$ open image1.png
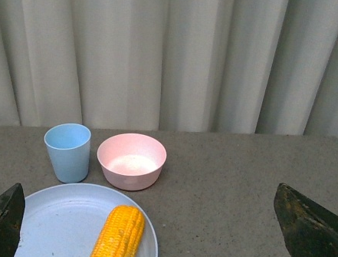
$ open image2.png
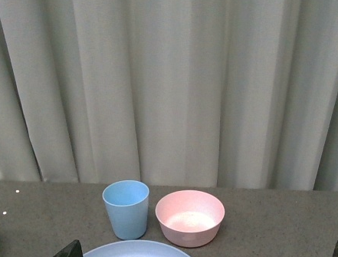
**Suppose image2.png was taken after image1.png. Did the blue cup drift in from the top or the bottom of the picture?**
the top

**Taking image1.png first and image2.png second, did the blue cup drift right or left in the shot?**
right

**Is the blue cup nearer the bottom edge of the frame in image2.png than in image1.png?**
yes

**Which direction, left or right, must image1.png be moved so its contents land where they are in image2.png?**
right

